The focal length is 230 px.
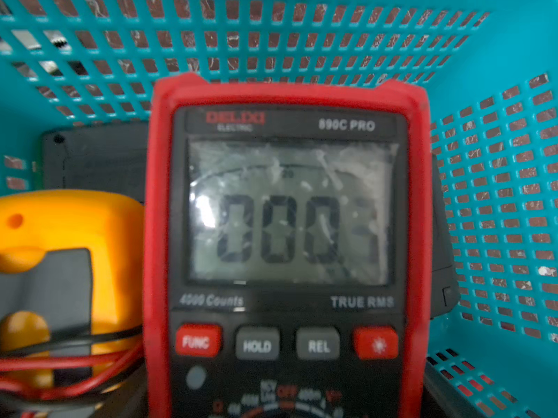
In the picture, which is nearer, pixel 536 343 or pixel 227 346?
pixel 227 346

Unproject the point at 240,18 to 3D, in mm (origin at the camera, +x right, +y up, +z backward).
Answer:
(-18, 83, -109)

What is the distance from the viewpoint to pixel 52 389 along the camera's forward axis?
77mm

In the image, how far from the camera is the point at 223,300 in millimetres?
62

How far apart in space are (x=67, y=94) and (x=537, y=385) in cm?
33.3

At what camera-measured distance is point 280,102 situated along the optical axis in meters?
0.064

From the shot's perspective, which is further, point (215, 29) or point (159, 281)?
point (215, 29)

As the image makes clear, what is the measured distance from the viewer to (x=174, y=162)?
0.063 m

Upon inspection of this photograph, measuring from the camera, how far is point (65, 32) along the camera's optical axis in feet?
0.325

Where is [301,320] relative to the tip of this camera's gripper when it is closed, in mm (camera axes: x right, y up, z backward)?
(4, 22, 33)

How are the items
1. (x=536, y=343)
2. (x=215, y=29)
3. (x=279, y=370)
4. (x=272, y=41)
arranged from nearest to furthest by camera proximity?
(x=279, y=370) < (x=215, y=29) < (x=272, y=41) < (x=536, y=343)

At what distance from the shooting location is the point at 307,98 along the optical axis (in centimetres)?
6.3

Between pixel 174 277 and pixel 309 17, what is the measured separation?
0.124 metres

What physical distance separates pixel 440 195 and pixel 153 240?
0.189 meters

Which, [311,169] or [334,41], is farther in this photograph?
[334,41]

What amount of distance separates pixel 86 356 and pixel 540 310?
0.256 metres

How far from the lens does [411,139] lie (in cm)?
6.5

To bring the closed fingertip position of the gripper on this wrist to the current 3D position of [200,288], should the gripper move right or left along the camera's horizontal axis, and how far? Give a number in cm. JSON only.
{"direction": "left", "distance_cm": 2.3}

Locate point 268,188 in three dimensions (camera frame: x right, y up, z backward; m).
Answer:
(-0.003, 0.005, -0.064)

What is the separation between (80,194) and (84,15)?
6.8 centimetres

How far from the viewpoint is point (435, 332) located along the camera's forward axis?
207 mm

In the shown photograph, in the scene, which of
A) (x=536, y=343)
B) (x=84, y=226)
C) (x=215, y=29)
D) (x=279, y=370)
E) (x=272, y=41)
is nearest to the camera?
(x=279, y=370)

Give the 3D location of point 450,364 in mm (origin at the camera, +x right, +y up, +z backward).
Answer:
(133, -113, -179)

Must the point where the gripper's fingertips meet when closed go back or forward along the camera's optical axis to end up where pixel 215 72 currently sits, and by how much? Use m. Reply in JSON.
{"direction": "forward", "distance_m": 0.039}

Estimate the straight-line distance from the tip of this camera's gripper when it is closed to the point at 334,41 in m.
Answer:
0.144

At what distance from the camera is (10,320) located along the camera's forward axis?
3.09 inches

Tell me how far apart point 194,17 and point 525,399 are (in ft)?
0.929
